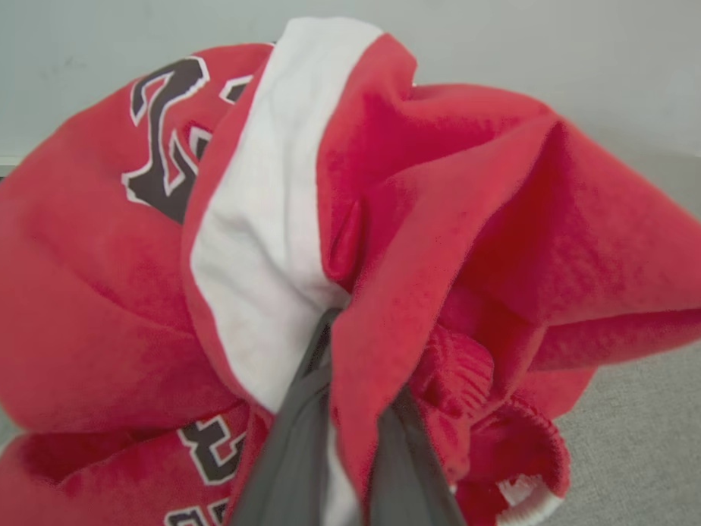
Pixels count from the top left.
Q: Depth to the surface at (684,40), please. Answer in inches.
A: 17
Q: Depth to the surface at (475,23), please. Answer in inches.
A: 16
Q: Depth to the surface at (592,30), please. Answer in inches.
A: 17
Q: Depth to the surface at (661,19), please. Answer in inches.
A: 17
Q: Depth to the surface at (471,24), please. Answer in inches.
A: 16
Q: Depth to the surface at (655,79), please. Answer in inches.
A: 19
